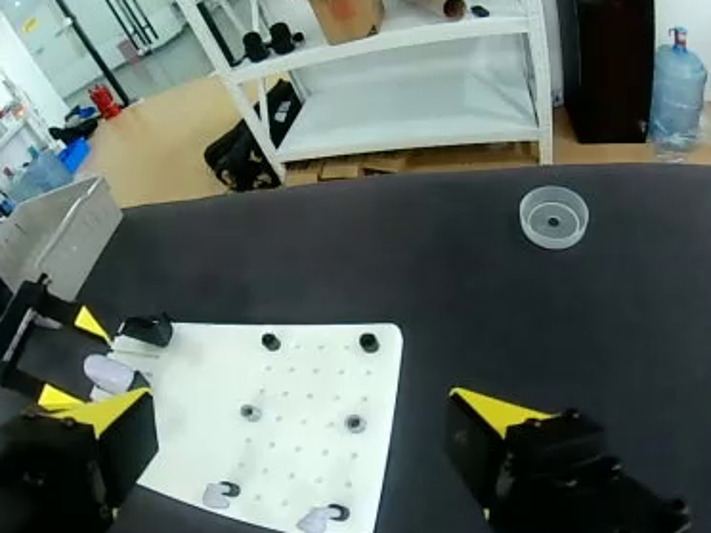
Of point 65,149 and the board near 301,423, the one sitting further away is point 65,149.
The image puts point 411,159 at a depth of 1.6 m.
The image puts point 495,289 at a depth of 0.3 m.
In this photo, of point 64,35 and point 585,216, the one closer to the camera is point 585,216.
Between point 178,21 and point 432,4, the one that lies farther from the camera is point 178,21.
